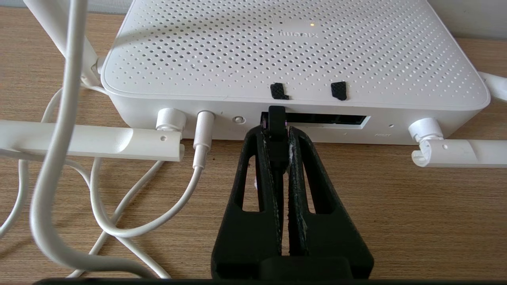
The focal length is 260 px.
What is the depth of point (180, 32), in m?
0.141
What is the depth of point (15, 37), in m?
0.184
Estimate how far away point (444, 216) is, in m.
0.128
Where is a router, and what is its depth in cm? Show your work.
Pixel: (359, 62)
Edge pixels: (101, 72), (477, 72)
Apparent size = 477 - 101 = 376 px
Actual size ≈ 19.8 cm
Depth = focal length × actual size / apparent size = 260 × 19.8 / 376 = 13.7 cm
